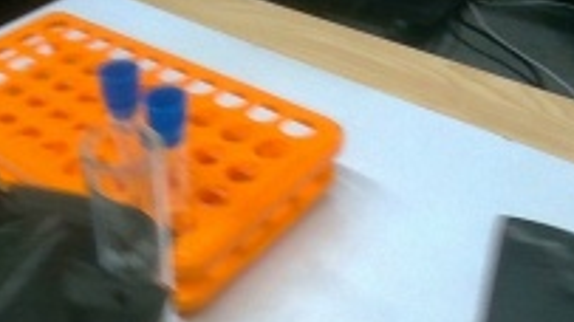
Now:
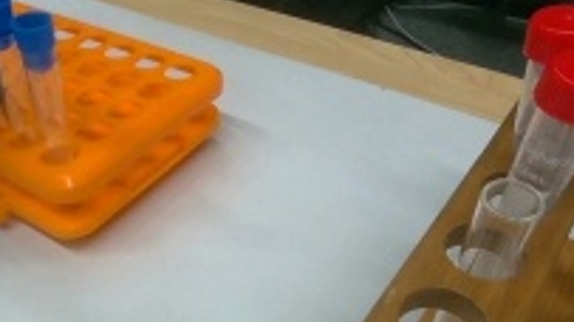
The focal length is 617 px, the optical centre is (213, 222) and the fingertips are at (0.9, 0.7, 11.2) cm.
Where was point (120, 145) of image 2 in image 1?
[243, 214]
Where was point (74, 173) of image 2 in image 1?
[197, 246]
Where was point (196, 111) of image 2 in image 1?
[316, 171]
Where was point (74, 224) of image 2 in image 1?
[189, 294]
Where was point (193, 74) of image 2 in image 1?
[313, 130]
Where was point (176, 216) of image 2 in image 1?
[292, 284]
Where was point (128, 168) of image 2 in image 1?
[248, 234]
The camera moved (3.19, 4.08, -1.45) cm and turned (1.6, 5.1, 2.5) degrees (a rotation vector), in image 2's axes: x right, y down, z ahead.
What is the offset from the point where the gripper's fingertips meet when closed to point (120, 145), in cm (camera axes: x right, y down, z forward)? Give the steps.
Match in image 1: (243, 214)
Lens distortion: small
With the camera's turn undone = (243, 214) rotated by (-1.6, -5.1, -2.5) degrees = (188, 231)
Disparity in y = 231 - 145 = 86 px
Pixels from centre = 231 - 222 = 9 px
Depth = (focal length * move down - pixels from centre * move ahead) / disparity = (617 * 4.08 - 9 * (-1.45)) / 86 = (2517.36 - (-13.05)) / 86 = 2530.41 / 86 = 29.4 cm
Right of the camera = (x - centre x) * depth / focal length = (120 - 213) * 29.4 / 617 = -4.4 cm
Down from the camera = (y - centre y) * depth / focal length = (145 - 222) * 29.4 / 617 = -3.7 cm
From the fingertips = (right, down, depth) - fingertips = (-4.4, -3.7, 29.4) - (0.9, 0.7, 11.2) = (-5.3, -4.4, 18.2) cm
Would the fingertips close on that exact spot? no
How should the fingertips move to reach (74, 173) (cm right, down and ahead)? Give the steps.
Match in image 1: (197, 246)
Lens distortion: small
With the camera's turn undone = (197, 246) rotated by (-1.6, -5.1, -2.5) degrees = (143, 265)
Disparity in y = 265 - 173 = 92 px
Pixels from centre = 265 - 222 = 43 px
Depth = (focal length * move down - pixels from centre * move ahead) / disparity = (617 * 4.08 - 43 * (-1.45)) / 92 = (2517.36 - (-62.35)) / 92 = 2579.71 / 92 = 28.0 cm
Right of the camera = (x - centre x) * depth / focal length = (74 - 213) * 28.0 / 617 = -6.3 cm
Down from the camera = (y - centre y) * depth / focal length = (173 - 222) * 28.0 / 617 = -2.2 cm
From the fingertips = (right, down, depth) - fingertips = (-6.3, -2.2, 28.0) - (0.9, 0.7, 11.2) = (-7.2, -2.9, 16.8) cm
Would the fingertips close on that exact spot? no
